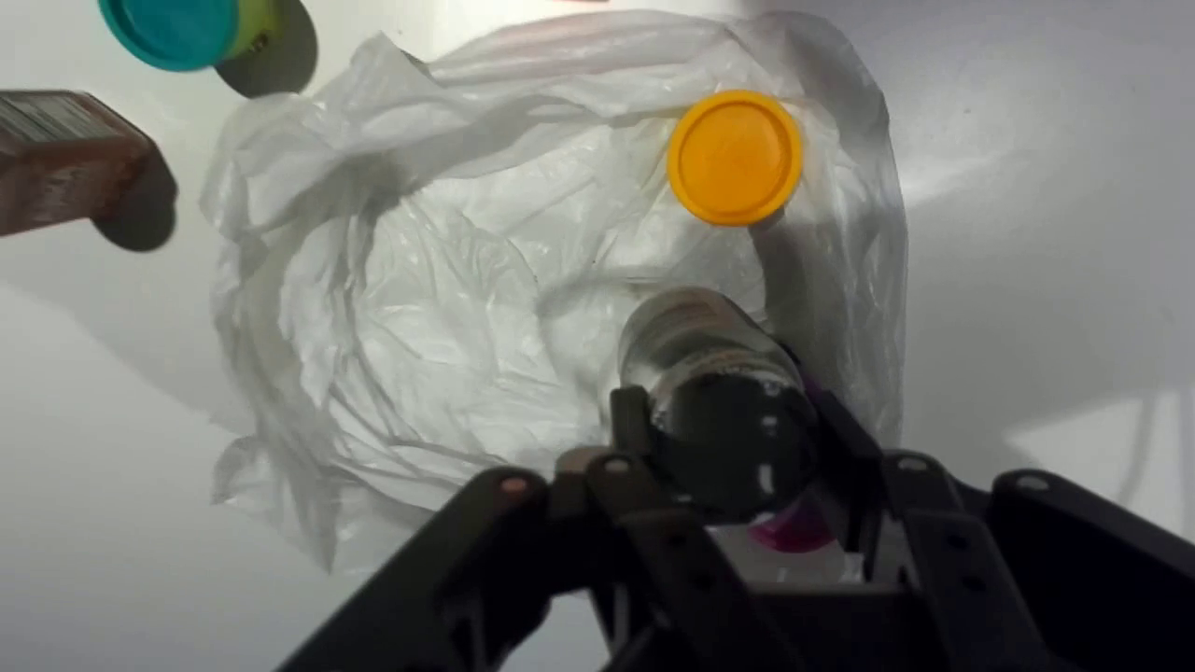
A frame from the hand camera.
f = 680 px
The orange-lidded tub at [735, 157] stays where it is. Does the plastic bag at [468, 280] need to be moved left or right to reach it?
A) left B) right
B
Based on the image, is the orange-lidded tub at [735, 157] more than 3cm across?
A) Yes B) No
A
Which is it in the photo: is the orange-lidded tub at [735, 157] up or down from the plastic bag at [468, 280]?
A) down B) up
B
